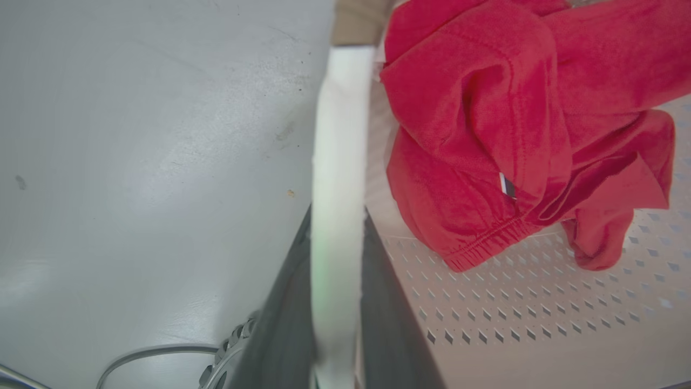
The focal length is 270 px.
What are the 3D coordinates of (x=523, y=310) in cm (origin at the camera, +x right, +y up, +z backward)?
(14.9, -10.3, -21.5)

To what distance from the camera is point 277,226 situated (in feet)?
0.862

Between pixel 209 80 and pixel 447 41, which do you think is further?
pixel 209 80

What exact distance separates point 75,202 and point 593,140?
0.441m

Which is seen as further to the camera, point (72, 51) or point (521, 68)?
point (72, 51)

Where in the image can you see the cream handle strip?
[341, 134]

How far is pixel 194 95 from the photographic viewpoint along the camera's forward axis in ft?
0.707

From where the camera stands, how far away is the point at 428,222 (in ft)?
0.765

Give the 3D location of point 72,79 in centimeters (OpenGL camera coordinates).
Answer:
(-22.9, 9.1, -20.8)

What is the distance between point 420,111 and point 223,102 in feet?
0.520

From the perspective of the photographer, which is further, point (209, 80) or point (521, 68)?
point (209, 80)

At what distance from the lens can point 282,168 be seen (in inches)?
9.48

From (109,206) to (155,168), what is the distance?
0.071 meters

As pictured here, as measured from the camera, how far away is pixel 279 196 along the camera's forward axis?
0.825ft

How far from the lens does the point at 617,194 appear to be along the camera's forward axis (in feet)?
0.557

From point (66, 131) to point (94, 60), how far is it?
0.244 feet

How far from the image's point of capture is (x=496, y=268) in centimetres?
24.5

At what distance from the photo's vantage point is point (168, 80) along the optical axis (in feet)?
0.690
